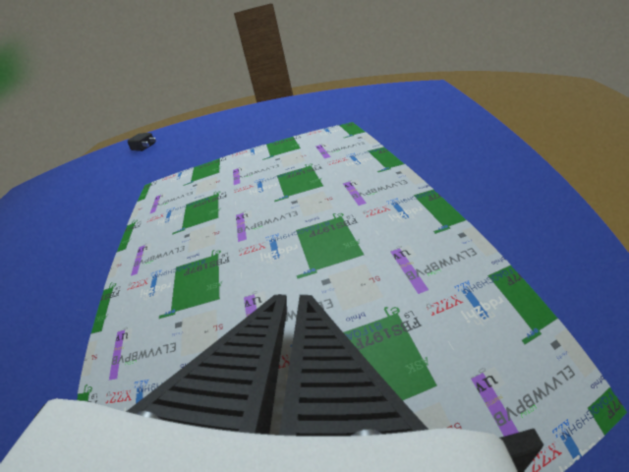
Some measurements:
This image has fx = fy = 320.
<question>How much must you move, and which ways, to put your fingers on the sheet of paper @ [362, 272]? Reply in plain English.</question>
<answer>To get to the sheet of paper: 29 mm right, 2 mm up and 23 mm forward.</answer>
<question>How far would the fingers have to move in a straight line to touch the charger? Tell me briefly.</question>
<answer>roughly 362 mm</answer>
<question>Compute the lateral displacement of point [384, 147] from the center of the fingertips. Tell me briefly.</question>
<answer>60 mm right, roughly.</answer>
